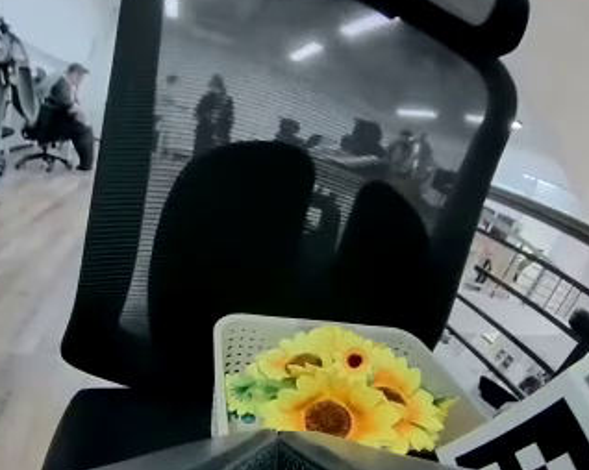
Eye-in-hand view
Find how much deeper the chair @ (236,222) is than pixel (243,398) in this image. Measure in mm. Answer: 70 millimetres
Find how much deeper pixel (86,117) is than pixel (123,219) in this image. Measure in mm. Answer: 2230 millimetres
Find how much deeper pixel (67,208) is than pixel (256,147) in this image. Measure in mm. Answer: 1423 millimetres
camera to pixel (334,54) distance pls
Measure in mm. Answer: 280 millimetres
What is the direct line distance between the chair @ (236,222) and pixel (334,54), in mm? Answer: 204 millimetres
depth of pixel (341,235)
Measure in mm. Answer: 300 millimetres
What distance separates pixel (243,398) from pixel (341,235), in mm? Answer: 190 millimetres
